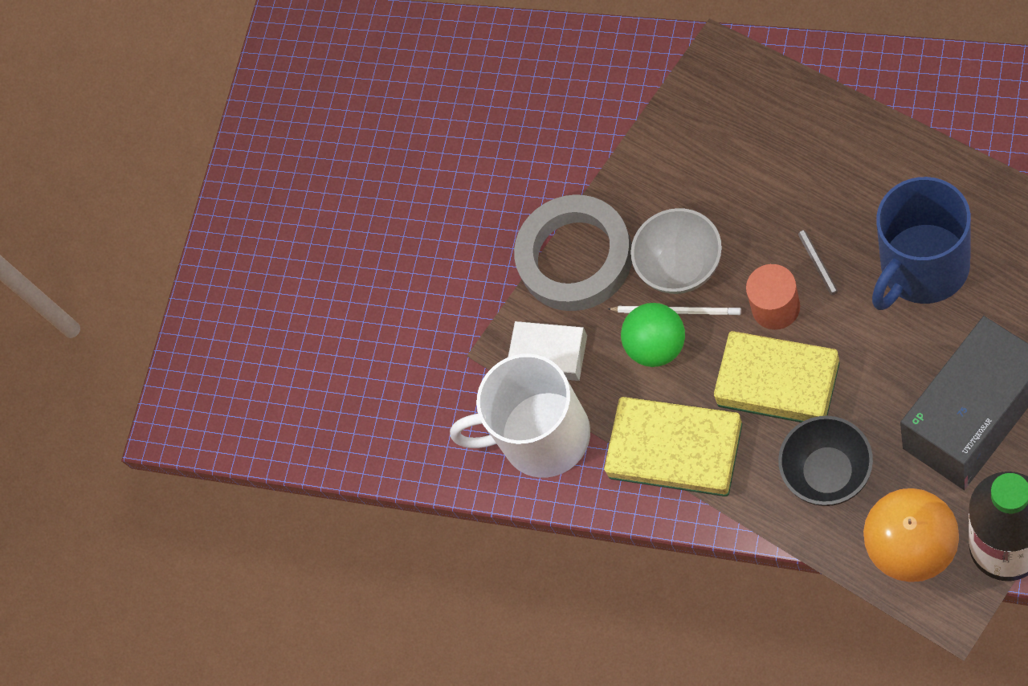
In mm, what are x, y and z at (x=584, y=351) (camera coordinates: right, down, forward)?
(67, 8, 1800)

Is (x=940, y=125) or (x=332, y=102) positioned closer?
(x=940, y=125)

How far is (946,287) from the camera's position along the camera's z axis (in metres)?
1.716

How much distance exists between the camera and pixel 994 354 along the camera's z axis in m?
1.633

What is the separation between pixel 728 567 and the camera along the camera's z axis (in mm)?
2579

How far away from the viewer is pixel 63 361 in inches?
115.45

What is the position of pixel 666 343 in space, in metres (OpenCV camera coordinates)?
(0.141, 0.000, 1.733)

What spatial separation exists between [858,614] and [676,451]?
0.898 m

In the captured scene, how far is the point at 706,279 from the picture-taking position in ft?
5.793

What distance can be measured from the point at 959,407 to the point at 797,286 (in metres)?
0.223

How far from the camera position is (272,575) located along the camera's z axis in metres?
2.723

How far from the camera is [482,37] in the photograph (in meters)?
1.959

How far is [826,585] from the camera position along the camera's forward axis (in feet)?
8.331

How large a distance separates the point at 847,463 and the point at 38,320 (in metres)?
1.658

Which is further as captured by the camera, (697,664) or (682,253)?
(697,664)

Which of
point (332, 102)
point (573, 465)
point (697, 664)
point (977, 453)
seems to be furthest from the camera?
point (697, 664)

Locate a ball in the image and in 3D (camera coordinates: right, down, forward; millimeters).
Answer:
(653, 334), at (129, -8, 1729)

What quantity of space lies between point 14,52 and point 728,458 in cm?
190.0
